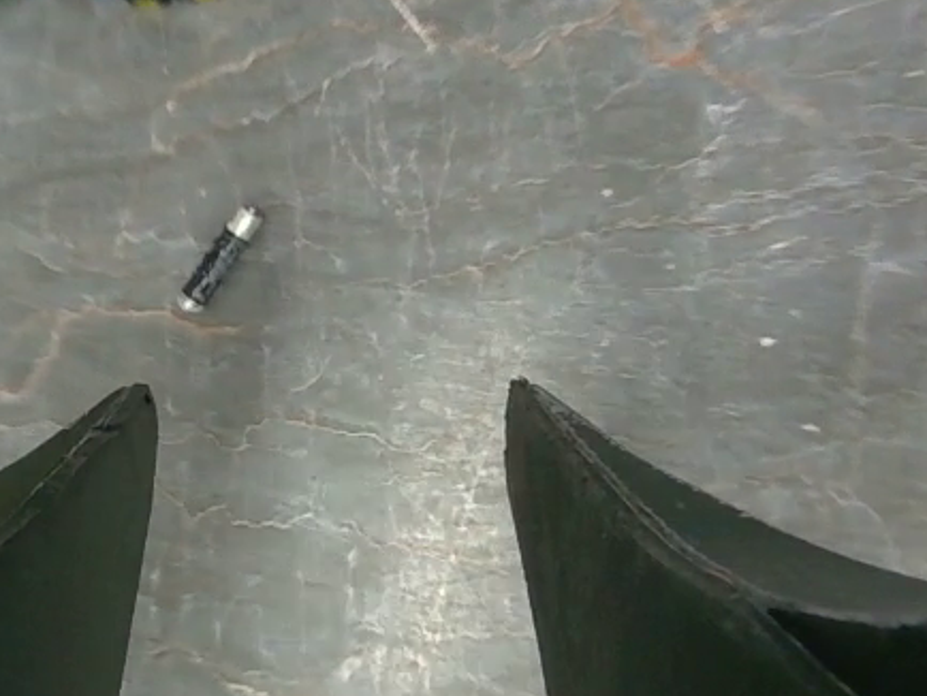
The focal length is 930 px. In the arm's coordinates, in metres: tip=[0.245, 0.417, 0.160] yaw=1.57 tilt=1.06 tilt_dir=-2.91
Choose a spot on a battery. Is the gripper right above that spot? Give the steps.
Battery: pixel (225, 248)
Going straight down, the gripper lands at: (520, 407)
Gap right in the picture ~ -0.098 m
Gap up in the picture ~ 0.056 m
Picture right, in the arm's axes = (cos(yaw), sin(yaw)) = (cos(1.57), sin(1.57)) = (0.001, 1.000)
Picture up, in the arm's axes = (-sin(yaw), cos(yaw)) = (-1.000, 0.001)
Move = gap right * picture right + gap up * picture up = -0.098 * (0.001, 1.000) + 0.056 * (-1.000, 0.001) = (-0.056, -0.098) m
Target = tip + move = (0.245, 0.417) + (-0.056, -0.098) = (0.189, 0.319) m
Distance to move = sqrt((-0.056)**2 + (-0.098)**2) = 0.113 m
Lined up (within 0.02 m)? 0.113 >= 0.02, so no
